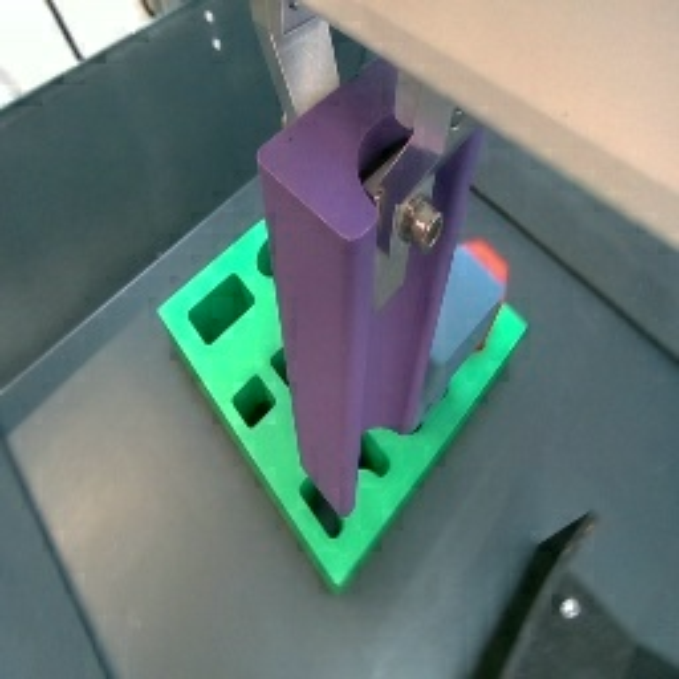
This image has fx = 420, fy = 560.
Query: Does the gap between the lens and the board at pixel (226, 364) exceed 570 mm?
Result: No
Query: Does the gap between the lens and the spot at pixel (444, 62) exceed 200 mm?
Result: No
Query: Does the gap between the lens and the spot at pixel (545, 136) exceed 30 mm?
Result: Yes
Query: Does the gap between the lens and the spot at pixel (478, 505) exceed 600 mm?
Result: No
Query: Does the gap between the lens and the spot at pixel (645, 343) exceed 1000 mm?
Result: No
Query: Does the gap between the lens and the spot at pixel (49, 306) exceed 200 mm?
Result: Yes
